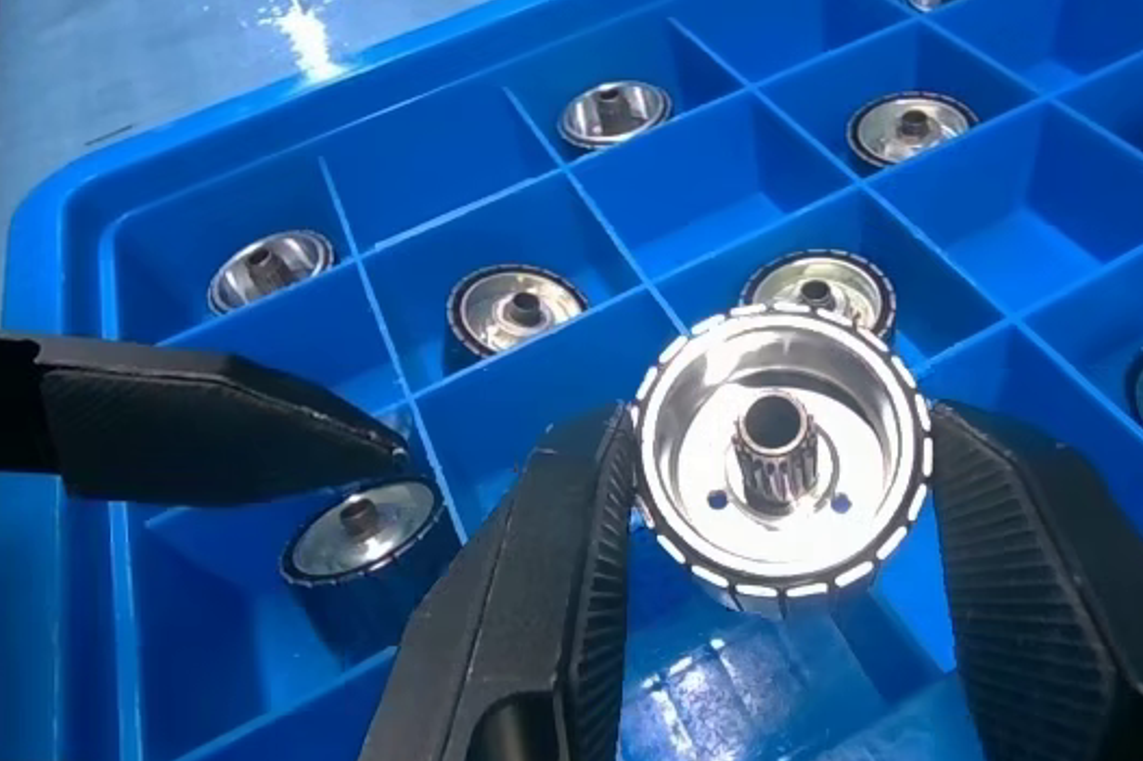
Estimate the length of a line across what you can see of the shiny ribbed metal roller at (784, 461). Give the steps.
Real size ≈ 3.8 cm
Endpoints: (770, 306), (799, 613)
Size in pixels = √((799 − 770)² + (613 − 306)²) = 308 px
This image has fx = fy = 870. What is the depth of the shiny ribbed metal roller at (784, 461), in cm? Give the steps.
Distance = focal length × real size ÷ size in pixels = 870 × 3.8 ÷ 308 = 10.7 cm
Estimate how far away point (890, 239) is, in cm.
19.8
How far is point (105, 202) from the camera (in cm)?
21.5
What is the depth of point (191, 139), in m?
0.217
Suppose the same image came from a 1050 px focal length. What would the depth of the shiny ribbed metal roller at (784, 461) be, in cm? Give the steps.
Distance = focal length × real size ÷ size in pixels = 1050 × 3.8 ÷ 308 = 13.0 cm
